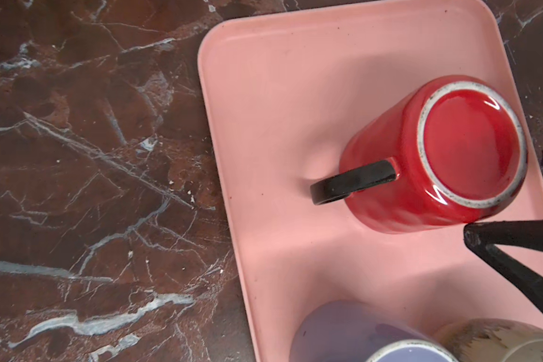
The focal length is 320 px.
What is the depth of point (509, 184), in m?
0.181
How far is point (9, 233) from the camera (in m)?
0.226
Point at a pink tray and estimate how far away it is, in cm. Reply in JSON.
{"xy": [301, 74], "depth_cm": 26.5}
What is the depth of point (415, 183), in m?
0.180
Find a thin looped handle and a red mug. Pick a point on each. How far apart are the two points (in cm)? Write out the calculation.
Thin looped handle: at (374, 174), depth ≈ 18.8 cm
Red mug: at (433, 165), depth ≈ 17.9 cm
Gap across the image ≈ 3.0 cm
Depth gap = 18.8 - 17.9 = 0.9 cm
Distance = √(gap across the image² + depth gap²) = √(3.0² + 0.9²) = 3.1 cm
